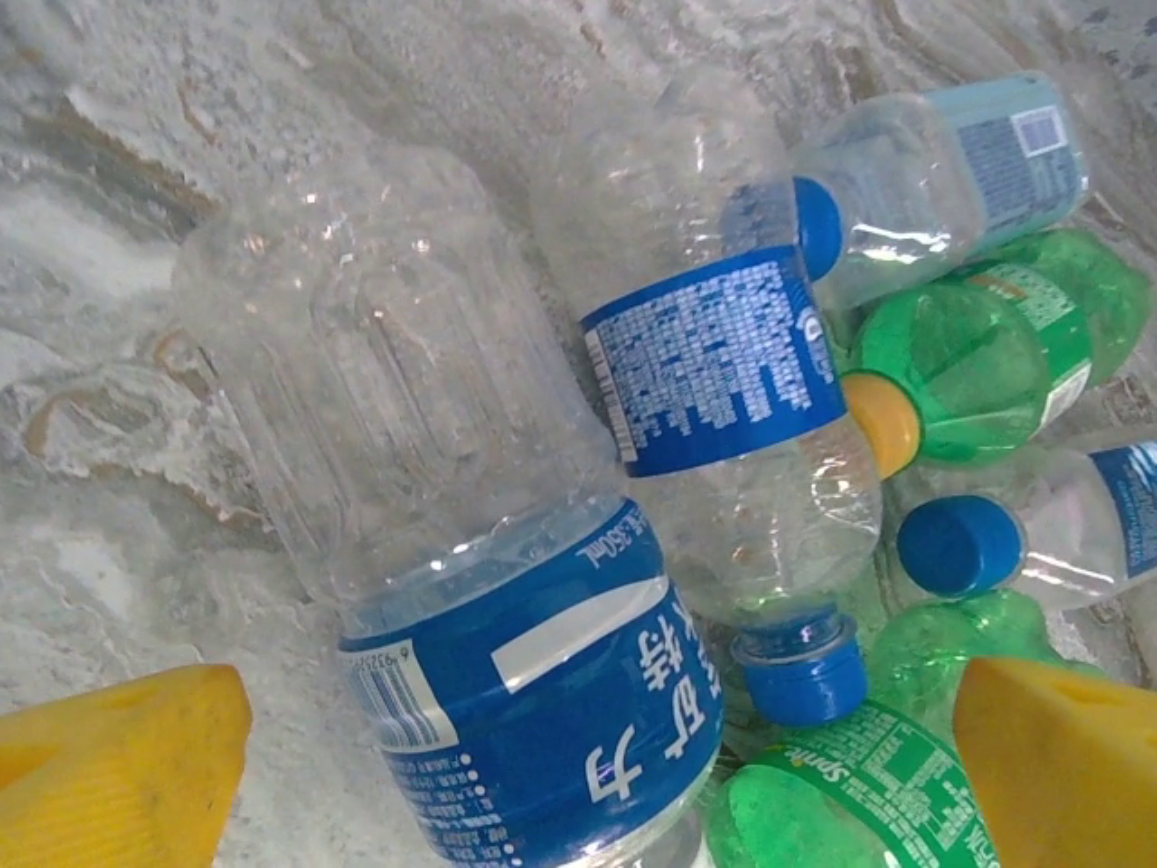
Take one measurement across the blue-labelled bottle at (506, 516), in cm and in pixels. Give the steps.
Real size ≈ 5.6 cm
Edge pixels: (327, 601), (615, 466)
Apparent size = √((615 − 327)² + (601 − 466)²) = 318 px
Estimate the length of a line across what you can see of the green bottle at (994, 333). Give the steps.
Real size ≈ 5.5 cm
Edge pixels: (965, 267), (1037, 429)
Apparent size = √((1037 − 965)² + (429 − 267)²) = 177 px
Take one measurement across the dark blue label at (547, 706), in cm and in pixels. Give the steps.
Real size ≈ 5.8 cm
Edge pixels: (396, 780), (697, 633)
Apparent size = √((697 − 396)² + (780 − 633)²) = 335 px
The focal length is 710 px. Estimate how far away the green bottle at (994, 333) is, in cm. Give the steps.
Depth = focal length × real size / apparent size = 710 × 5.5 / 177 = 22.1 cm
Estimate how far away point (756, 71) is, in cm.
25.7
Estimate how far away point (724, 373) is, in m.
0.152
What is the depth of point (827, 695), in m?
0.172
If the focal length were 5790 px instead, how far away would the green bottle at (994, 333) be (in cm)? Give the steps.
Depth = focal length × real size / apparent size = 5790 × 5.5 / 177 = 179.9 cm
